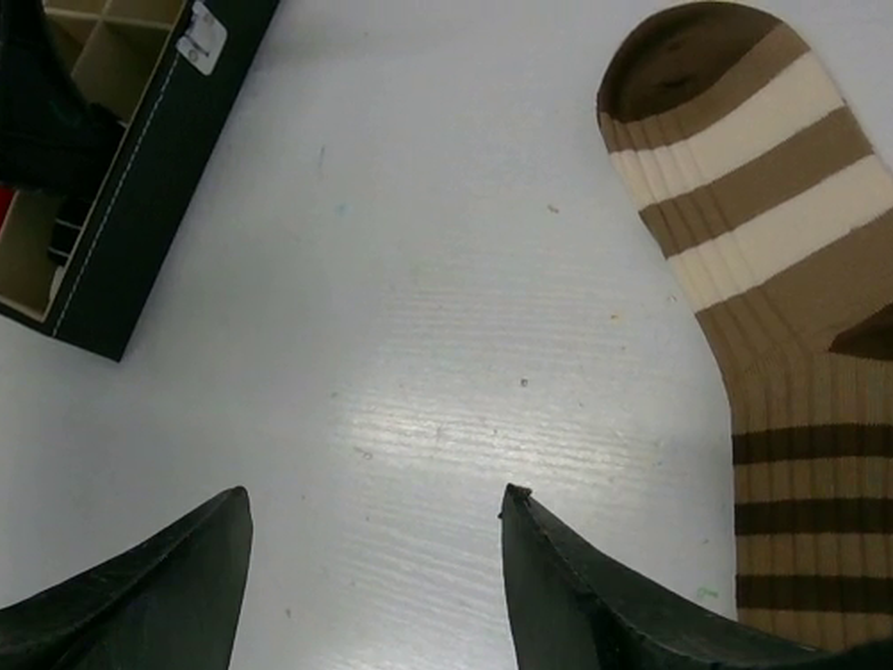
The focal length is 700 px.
how far do the fingers have to go forward to get to the brown-and-tan sock
Answer:
11.5 centimetres
Which way is the brown-and-tan sock, left or right of the gripper jaws?
Answer:
right
